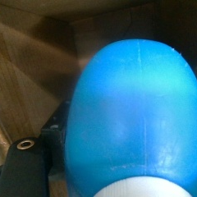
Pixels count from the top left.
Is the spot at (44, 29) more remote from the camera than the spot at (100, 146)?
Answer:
yes
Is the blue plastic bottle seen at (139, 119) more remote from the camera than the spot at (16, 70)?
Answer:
no
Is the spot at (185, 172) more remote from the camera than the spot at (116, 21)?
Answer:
no
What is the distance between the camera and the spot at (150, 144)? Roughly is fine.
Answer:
6cm
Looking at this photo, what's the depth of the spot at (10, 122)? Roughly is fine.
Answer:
8cm
